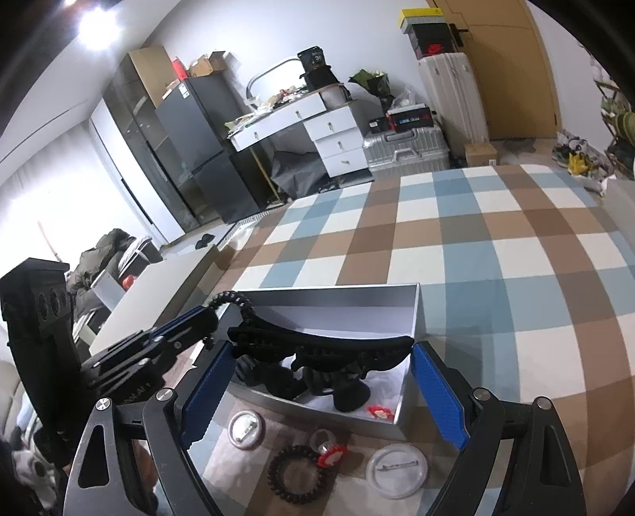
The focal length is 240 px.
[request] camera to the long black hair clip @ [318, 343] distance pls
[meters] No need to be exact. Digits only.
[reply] 0.11
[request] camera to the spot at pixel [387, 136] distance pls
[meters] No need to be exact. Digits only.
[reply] 1.15
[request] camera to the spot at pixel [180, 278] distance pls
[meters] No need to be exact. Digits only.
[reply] 0.40
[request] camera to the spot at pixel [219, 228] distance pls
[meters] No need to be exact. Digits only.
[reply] 2.29
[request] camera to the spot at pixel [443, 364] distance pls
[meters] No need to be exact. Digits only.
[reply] 0.09
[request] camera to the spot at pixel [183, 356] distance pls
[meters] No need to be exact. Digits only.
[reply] 0.30
